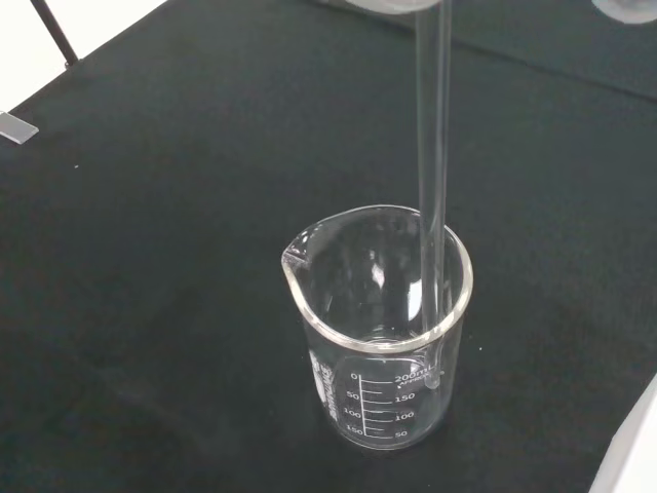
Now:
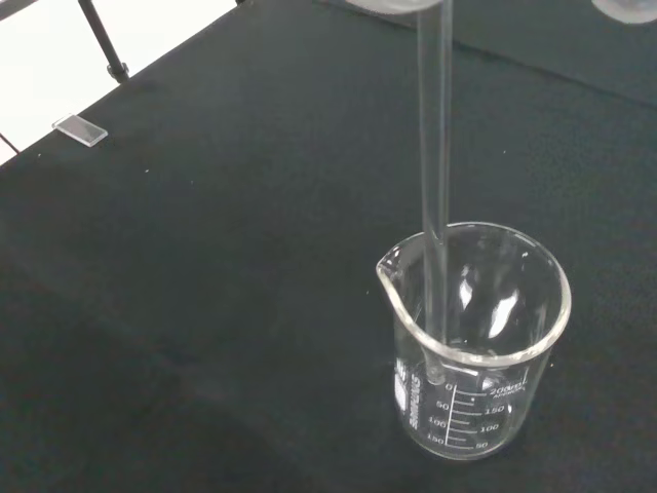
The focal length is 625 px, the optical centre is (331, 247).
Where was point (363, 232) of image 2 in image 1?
[296, 221]
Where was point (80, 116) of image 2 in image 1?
[11, 113]
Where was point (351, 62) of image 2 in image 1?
[290, 48]
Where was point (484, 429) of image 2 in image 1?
[399, 418]
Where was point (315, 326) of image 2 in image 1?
[243, 319]
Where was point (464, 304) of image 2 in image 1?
[380, 289]
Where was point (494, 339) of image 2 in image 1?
[412, 322]
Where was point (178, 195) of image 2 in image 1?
[107, 191]
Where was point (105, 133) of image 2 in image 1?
[36, 129]
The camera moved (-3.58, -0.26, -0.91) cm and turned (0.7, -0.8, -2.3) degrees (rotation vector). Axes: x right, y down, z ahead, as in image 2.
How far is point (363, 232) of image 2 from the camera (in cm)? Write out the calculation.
In image 1: (296, 221)
Lens distortion: small
With the camera's turn undone = (296, 221) rotated by (-0.7, 0.8, 2.3) degrees = (306, 227)
Disparity in x = 306 - 363 = -57 px
Pixels from centre = 306 - 331 = -25 px
Depth = (focal length * move right - pixels from centre * move ahead) / disparity = (625 * (-3.58) - (-25) * (-0.91)) / (-57) = (-2237.5 - 22.75) / (-57) = -2260.25 / (-57) = 39.7 cm
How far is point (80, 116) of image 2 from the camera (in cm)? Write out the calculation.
In image 1: (11, 113)
Lens distortion: small
With the camera's turn undone = (11, 113) rotated by (-0.7, 0.8, 2.3) degrees = (28, 109)
Disparity in x = 28 - 80 = -52 px
Pixels from centre = 28 - 331 = -303 px
Depth = (focal length * move right - pixels from centre * move ahead) / disparity = (625 * (-3.58) - (-303) * (-0.91)) / (-52) = (-2237.5 - 275.73) / (-52) = -2513.23 / (-52) = 48.3 cm
